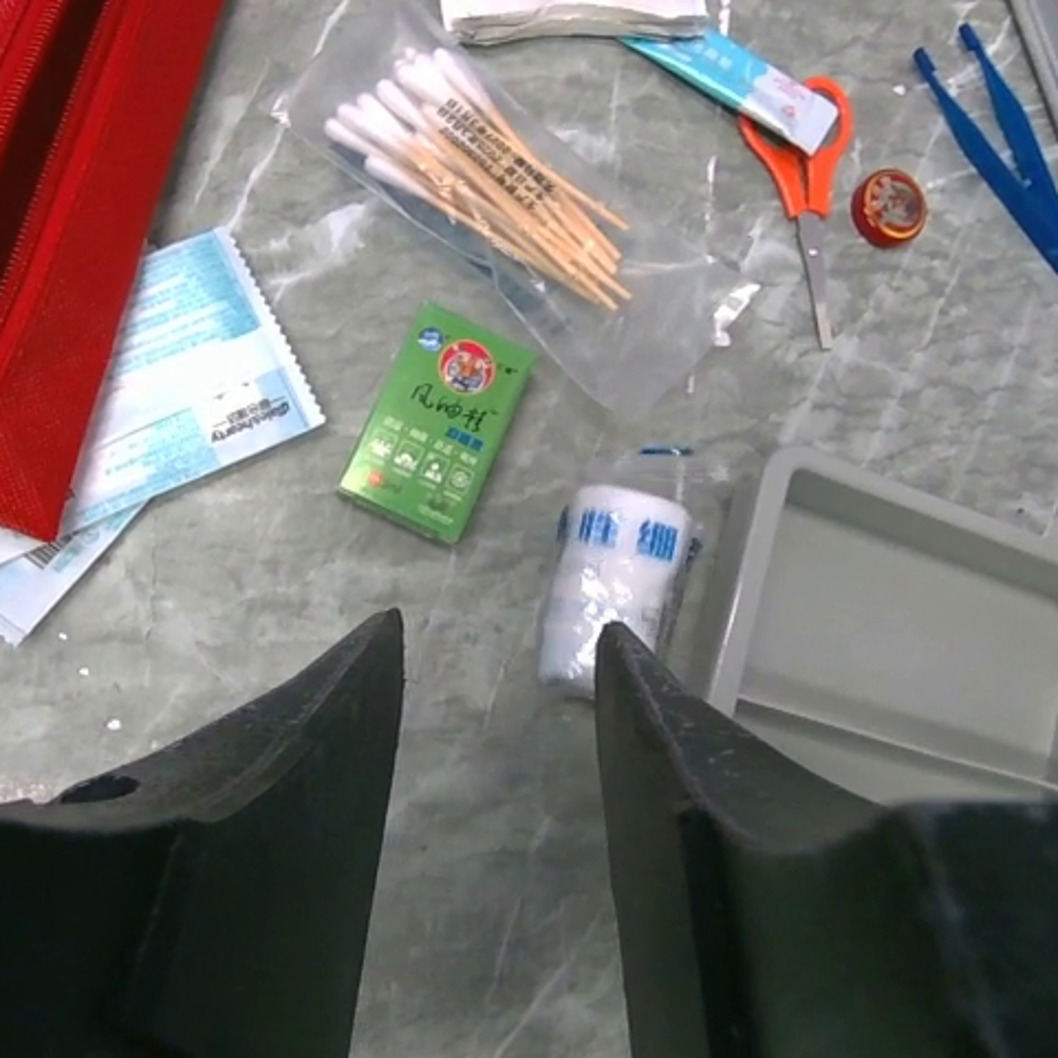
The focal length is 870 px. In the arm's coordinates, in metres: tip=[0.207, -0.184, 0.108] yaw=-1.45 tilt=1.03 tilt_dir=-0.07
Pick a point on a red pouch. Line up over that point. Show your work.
Red pouch: pixel (3, 131)
Spot straight below the gripper: (406, 635)
Gap right in the picture: about -0.102 m
Gap up in the picture: about 0.113 m
Picture right, in the arm's axes = (cos(yaw), sin(yaw)) = (cos(-1.45), sin(-1.45)) = (0.121, -0.993)
Picture up, in the arm's axes = (-sin(yaw), cos(yaw)) = (0.993, 0.121)
Move = gap right * picture right + gap up * picture up = -0.102 * (0.121, -0.993) + 0.113 * (0.993, 0.121) = (0.100, 0.115) m
New position = tip + move = (0.207, -0.184) + (0.100, 0.115) = (0.307, -0.069) m
Distance to move = sqrt(0.100^2 + 0.115^2) = 0.152 m
Lined up before the move (within 0.02 m)? 0.152 >= 0.02, so no
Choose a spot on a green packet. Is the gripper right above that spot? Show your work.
Green packet: pixel (430, 441)
Spot straight below the gripper: (406, 635)
Gap right in the picture: about 0.002 m
Gap up in the picture: about 0.051 m
Picture right, in the arm's axes = (cos(yaw), sin(yaw)) = (cos(-1.45), sin(-1.45)) = (0.121, -0.993)
Picture up, in the arm's axes = (-sin(yaw), cos(yaw)) = (0.993, 0.121)
Move = gap right * picture right + gap up * picture up = 0.002 * (0.121, -0.993) + 0.051 * (0.993, 0.121) = (0.051, 0.004) m
New position = tip + move = (0.207, -0.184) + (0.051, 0.004) = (0.258, -0.180) m
Distance to move = sqrt(0.051^2 + 0.004^2) = 0.051 m
Lined up (within 0.02 m)? 0.051 >= 0.02, so no
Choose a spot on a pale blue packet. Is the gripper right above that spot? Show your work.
Pale blue packet: pixel (715, 65)
Spot straight below the gripper: (406, 635)
Gap right in the picture: about 0.092 m
Gap up in the picture: about 0.183 m
Picture right, in the arm's axes = (cos(yaw), sin(yaw)) = (cos(-1.45), sin(-1.45)) = (0.121, -0.993)
Picture up, in the arm's axes = (-sin(yaw), cos(yaw)) = (0.993, 0.121)
Move = gap right * picture right + gap up * picture up = 0.092 * (0.121, -0.993) + 0.183 * (0.993, 0.121) = (0.193, -0.069) m
New position = tip + move = (0.207, -0.184) + (0.193, -0.069) = (0.400, -0.253) m
Distance to move = sqrt(0.193^2 + (-0.069)^2) = 0.205 m
Lined up (within 0.02 m)? 0.205 >= 0.02, so no
